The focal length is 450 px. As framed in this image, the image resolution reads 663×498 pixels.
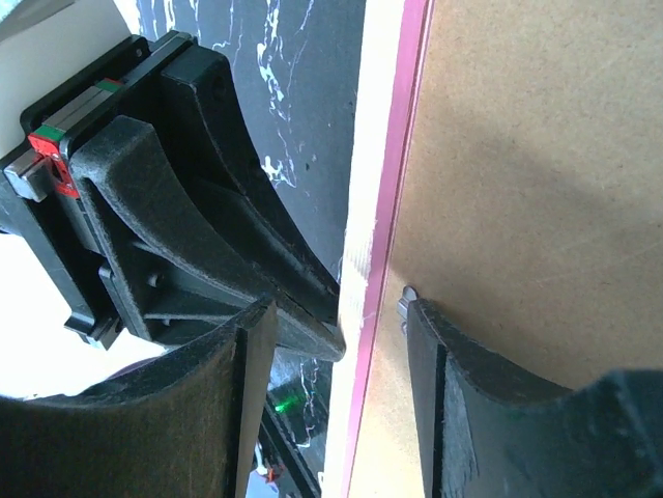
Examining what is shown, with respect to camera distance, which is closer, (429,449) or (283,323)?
(429,449)

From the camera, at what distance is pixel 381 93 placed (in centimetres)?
12.6

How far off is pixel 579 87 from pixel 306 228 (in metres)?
0.16

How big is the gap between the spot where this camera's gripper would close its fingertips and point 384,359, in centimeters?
4.3

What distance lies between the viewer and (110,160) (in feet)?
0.37

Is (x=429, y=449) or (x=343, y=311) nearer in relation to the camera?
(x=429, y=449)

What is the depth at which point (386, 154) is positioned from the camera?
132 millimetres

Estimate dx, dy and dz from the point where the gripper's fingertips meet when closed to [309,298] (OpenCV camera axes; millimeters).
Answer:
(-11, 0, 30)

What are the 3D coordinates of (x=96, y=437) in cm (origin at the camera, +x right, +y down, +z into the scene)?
(-2.5, 2.0, 4.9)

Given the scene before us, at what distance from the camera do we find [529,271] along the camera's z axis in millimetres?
108

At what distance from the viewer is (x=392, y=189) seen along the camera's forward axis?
0.14 metres

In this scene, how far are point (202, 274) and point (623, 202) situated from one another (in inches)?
4.65

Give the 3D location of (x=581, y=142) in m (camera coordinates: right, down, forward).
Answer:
(0.051, -0.022, 0.088)

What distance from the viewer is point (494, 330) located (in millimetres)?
124

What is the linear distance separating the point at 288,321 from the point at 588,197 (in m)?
0.11

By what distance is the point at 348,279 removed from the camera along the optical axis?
0.554 feet

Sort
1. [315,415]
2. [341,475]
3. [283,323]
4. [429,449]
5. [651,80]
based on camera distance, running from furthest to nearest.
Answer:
[315,415] → [341,475] → [283,323] → [429,449] → [651,80]

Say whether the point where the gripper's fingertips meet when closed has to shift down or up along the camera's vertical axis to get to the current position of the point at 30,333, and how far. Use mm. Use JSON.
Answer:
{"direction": "down", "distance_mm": 95}

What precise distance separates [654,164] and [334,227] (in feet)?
0.47

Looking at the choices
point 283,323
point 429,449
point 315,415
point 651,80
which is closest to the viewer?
point 651,80

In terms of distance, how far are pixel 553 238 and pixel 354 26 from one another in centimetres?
10.2

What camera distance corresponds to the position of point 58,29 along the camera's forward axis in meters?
0.12

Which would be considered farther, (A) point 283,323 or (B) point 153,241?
(A) point 283,323

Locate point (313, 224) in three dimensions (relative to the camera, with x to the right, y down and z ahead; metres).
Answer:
(-0.009, -0.012, 0.225)

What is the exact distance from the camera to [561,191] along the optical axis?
0.311 feet

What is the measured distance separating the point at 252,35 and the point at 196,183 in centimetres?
10.5

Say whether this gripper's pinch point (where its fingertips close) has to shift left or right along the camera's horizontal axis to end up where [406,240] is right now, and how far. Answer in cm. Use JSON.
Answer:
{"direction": "right", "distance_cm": 2.2}
